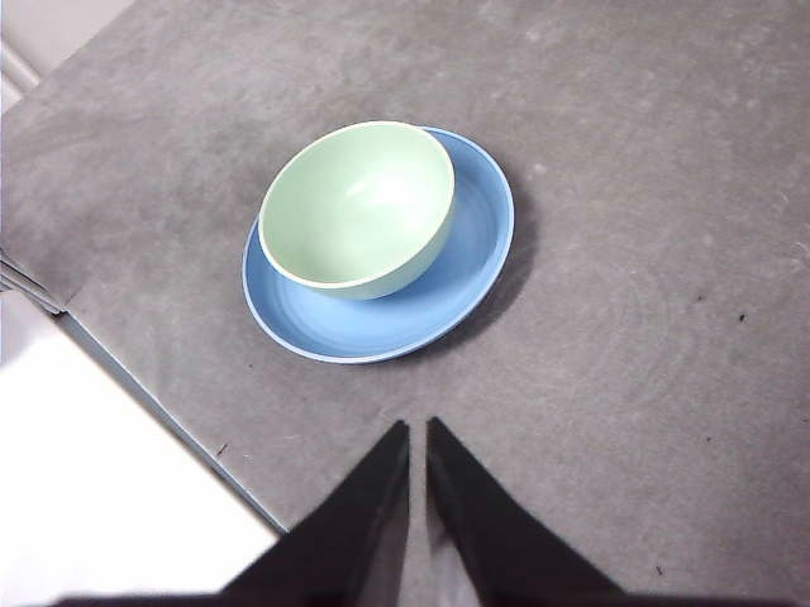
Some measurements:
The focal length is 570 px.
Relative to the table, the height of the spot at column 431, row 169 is 5 centimeters.
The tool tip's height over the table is 21 centimeters.
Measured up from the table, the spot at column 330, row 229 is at 2 centimeters.
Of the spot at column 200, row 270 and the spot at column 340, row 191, the spot at column 200, row 270 is lower.
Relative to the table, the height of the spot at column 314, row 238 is 2 centimeters.
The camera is 33 centimeters above the table.
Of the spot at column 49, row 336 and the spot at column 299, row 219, the spot at column 299, row 219 is higher.
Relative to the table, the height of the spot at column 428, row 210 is 2 centimeters.
